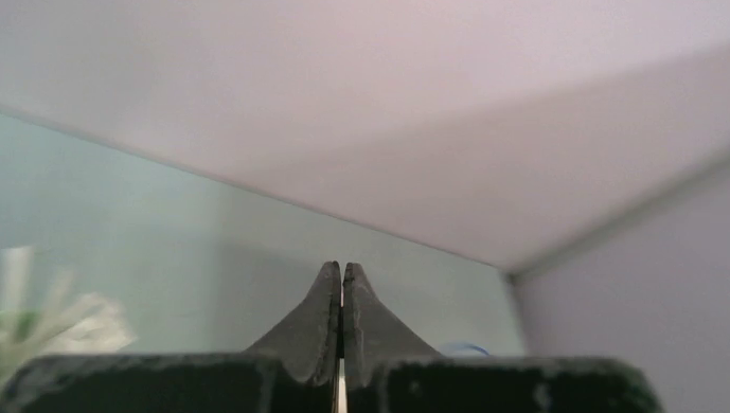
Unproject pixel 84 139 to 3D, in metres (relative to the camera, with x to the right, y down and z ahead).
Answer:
(-0.422, -0.101, 0.665)

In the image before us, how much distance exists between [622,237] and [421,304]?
461 mm

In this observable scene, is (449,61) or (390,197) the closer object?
(449,61)

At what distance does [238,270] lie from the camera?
0.700 m

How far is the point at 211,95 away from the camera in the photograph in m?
0.638

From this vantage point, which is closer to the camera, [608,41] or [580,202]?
[608,41]

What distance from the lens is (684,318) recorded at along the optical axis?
84.3cm

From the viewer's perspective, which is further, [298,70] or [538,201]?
[538,201]

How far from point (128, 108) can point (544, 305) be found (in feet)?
3.148

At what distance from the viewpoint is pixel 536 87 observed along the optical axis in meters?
0.685

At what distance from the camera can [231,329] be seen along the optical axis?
25.27 inches

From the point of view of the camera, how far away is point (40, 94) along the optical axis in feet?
1.995

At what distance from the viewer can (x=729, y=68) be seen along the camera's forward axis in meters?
0.690

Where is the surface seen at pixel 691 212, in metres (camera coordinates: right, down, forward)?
(0.622, 0.012, 0.886)

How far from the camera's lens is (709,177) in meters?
0.877

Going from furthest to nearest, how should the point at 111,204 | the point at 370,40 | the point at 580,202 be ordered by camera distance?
1. the point at 580,202
2. the point at 111,204
3. the point at 370,40

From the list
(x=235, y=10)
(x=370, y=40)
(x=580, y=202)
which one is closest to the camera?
(x=235, y=10)

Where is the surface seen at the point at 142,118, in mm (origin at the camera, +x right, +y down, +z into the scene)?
(-328, -130, 658)

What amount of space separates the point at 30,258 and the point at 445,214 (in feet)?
2.274

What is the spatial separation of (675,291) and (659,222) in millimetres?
140

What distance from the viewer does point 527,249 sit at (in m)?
1.071

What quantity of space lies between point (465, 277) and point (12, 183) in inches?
33.23

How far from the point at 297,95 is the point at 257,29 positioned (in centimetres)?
11.3
